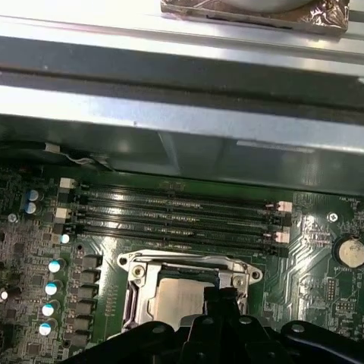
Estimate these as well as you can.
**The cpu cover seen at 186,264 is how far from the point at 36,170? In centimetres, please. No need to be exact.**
Straight line: 13 cm.

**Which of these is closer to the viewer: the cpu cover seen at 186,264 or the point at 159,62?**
Pretty sure it's the point at 159,62.

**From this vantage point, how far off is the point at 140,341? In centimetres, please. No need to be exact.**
Its depth is about 10 cm.

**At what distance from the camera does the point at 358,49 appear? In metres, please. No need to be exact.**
That's 0.25 m.

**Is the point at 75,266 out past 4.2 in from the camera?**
Yes.

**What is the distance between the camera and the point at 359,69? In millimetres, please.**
That's 250 mm.

